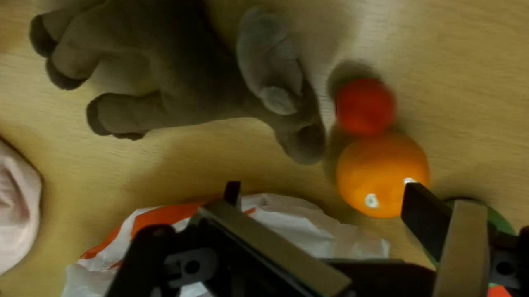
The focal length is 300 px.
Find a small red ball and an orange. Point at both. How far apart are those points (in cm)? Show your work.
Small red ball: at (365, 108), depth ≈ 21.9 cm
Orange: at (380, 175), depth ≈ 23.5 cm
Gap in the image plane ≈ 5.3 cm
Depth gap = 23.5 − 21.9 = 1.6 cm
Total distance = √(gap in the image plane² + depth gap²) = √(5.3² + 1.6²) = 5.5 cm
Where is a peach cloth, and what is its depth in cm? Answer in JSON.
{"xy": [16, 206], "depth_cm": 31.8}
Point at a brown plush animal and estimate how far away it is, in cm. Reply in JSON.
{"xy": [186, 82], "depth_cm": 20.2}
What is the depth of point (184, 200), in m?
0.34
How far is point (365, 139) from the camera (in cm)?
24.9
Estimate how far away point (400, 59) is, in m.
0.24
